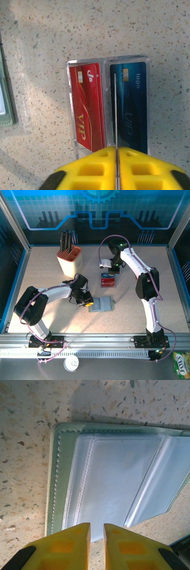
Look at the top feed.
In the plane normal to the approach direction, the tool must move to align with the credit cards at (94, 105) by 2.0 cm left and 0.4 cm up.
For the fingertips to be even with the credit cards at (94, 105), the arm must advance 5.3 cm.
